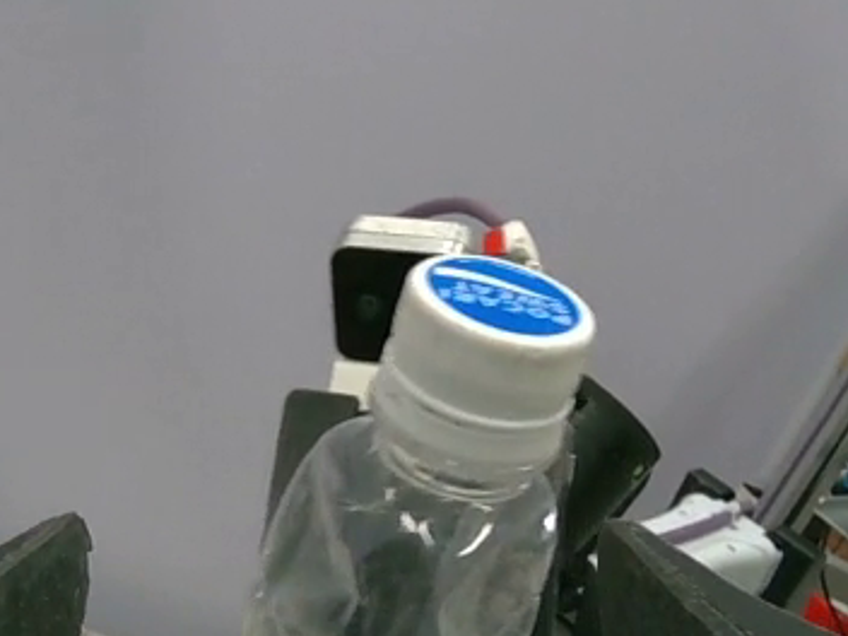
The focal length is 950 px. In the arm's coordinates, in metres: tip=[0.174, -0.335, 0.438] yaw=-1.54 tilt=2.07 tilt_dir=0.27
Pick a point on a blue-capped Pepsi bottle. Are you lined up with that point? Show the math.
Blue-capped Pepsi bottle: at (410, 540)
Going straight down, the gripper lands at: (340, 540)
Offset right in the picture: about 0.010 m
Offset up in the picture: about 0.002 m
Picture right, in the arm's axes = (cos(yaw), sin(yaw)) = (cos(-1.54), sin(-1.54)) = (0.031, -1.000)
Picture up, in the arm's axes = (-sin(yaw), cos(yaw)) = (1.000, 0.031)
Move = offset right * picture right + offset up * picture up = 0.010 * (0.031, -1.000) + 0.002 * (1.000, 0.031) = (0.002, -0.010) m
Goal = tip + move = (0.174, -0.335) + (0.002, -0.010) = (0.176, -0.345) m
Length of the move = sqrt(0.002^2 + (-0.010)^2) = 0.010 m
Lined up (within 0.02 m)? 0.010 < 0.02, so yes
